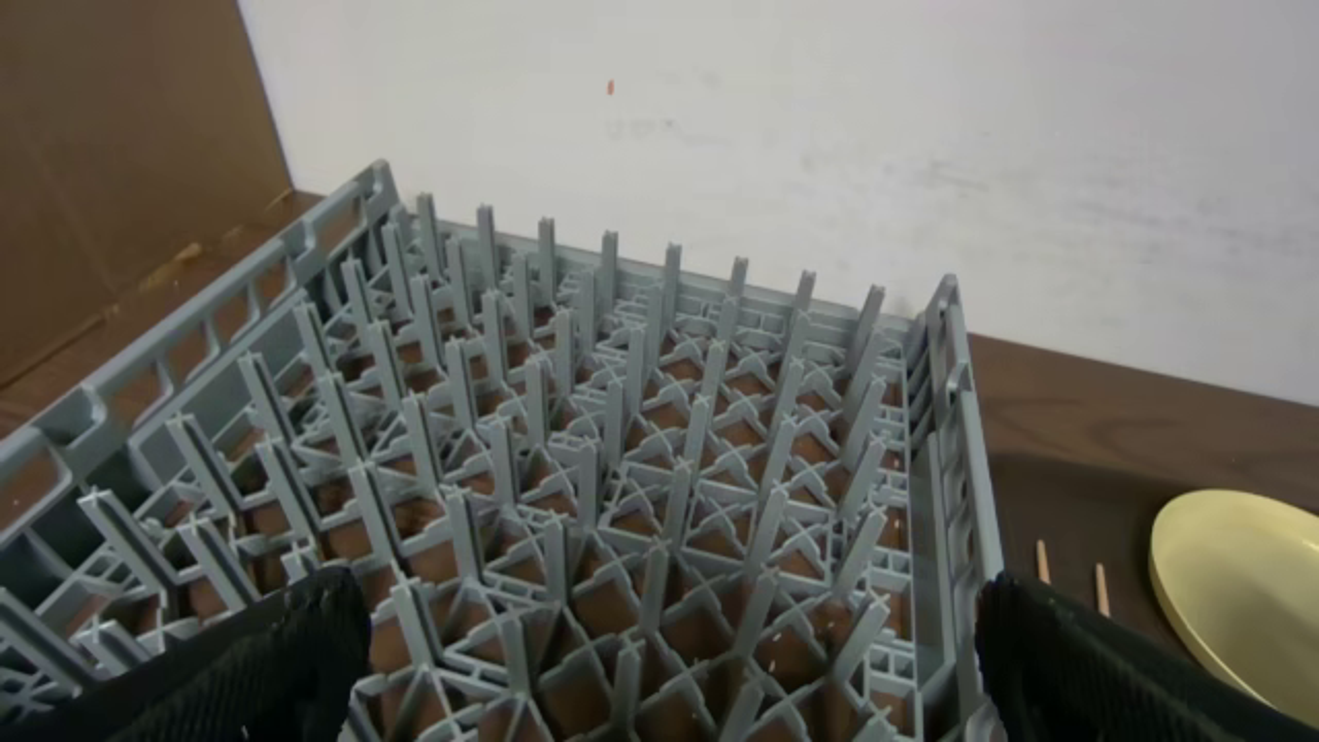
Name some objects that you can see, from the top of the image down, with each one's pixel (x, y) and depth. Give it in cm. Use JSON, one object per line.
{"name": "gray plastic dish rack", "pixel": [602, 495], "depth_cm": 44.0}
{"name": "yellow plate", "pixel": [1235, 576], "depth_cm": 44.2}

